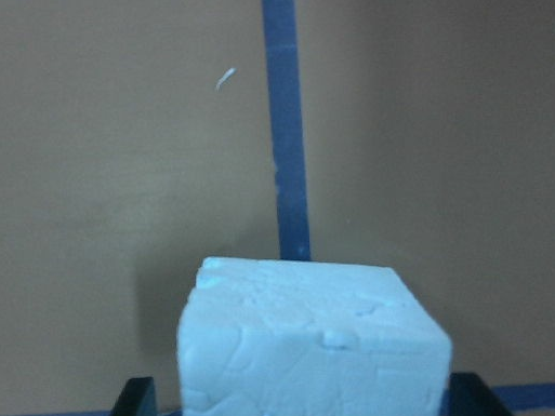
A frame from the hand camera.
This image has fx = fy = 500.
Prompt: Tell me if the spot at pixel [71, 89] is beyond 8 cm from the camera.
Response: Yes.

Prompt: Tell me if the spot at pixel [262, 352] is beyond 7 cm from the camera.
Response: Yes.

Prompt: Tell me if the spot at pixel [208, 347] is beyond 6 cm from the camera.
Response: Yes.

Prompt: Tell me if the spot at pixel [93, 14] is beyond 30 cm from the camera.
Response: No.

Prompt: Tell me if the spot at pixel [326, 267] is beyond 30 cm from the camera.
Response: No.

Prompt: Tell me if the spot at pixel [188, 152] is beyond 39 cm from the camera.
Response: No.

